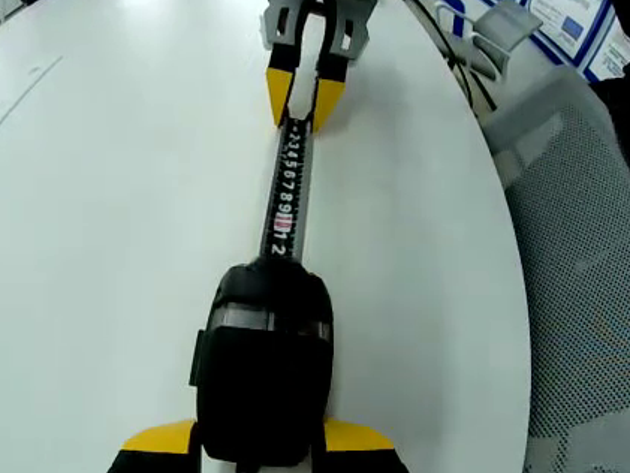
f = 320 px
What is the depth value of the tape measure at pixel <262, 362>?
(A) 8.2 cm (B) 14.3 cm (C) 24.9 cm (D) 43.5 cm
(A)
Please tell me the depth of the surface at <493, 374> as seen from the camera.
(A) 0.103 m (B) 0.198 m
(B)
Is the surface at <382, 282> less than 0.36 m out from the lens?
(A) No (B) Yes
(B)
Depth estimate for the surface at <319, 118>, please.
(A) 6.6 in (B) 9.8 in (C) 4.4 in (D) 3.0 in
(B)
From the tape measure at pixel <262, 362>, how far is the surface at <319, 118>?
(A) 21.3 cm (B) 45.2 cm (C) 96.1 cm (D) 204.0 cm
(A)
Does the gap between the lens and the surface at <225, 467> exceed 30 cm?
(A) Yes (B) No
(B)
